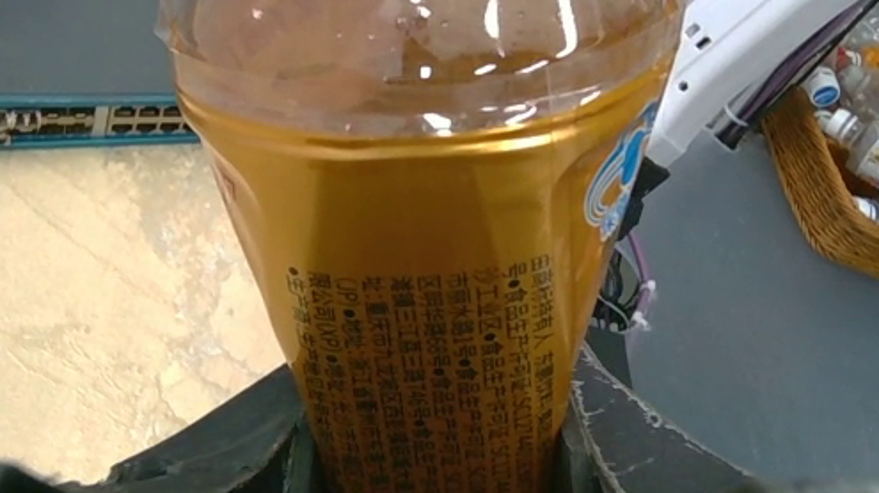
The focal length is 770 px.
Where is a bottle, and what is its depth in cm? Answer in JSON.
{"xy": [423, 13], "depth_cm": 7.1}
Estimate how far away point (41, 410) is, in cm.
35.9
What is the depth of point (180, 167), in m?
0.49
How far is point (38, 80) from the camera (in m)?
0.43
